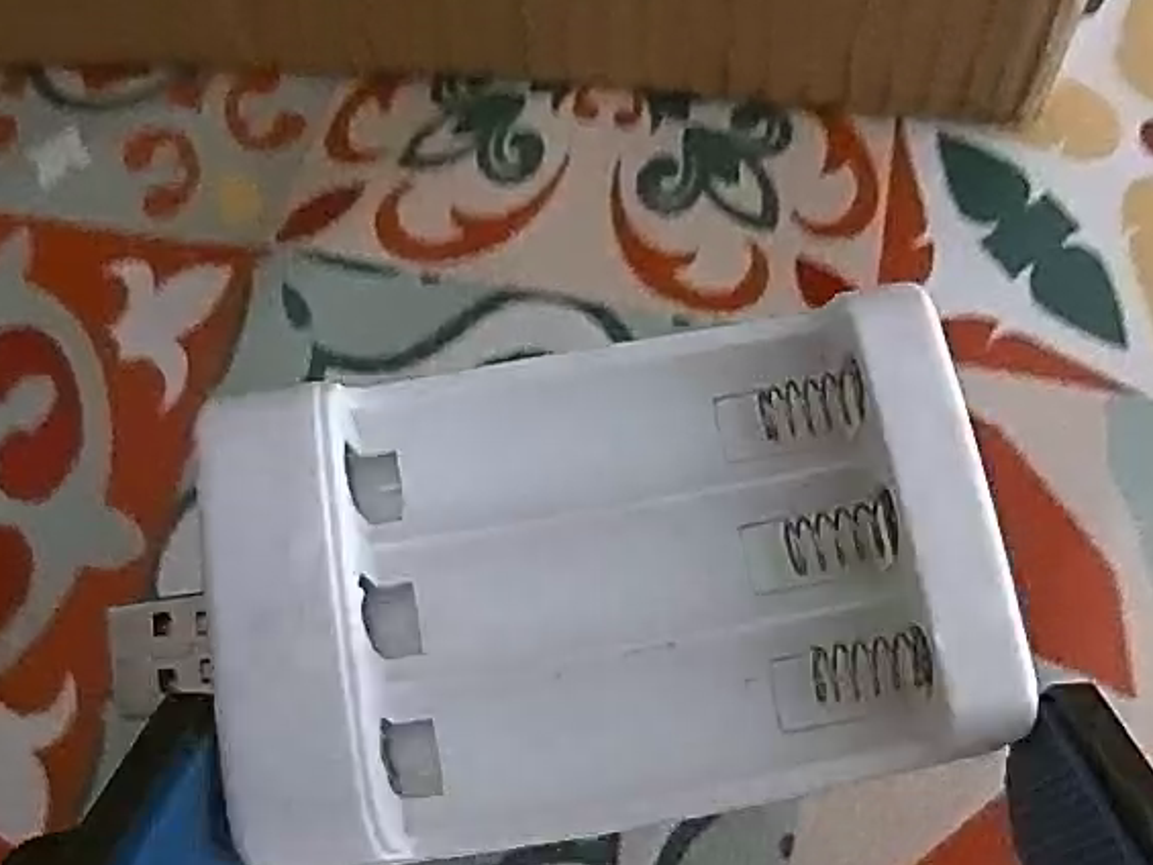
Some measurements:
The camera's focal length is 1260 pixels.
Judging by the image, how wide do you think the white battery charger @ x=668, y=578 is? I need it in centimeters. 4.6 cm
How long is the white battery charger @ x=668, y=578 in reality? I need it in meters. 0.072 m
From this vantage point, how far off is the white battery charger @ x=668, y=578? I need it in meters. 0.116 m
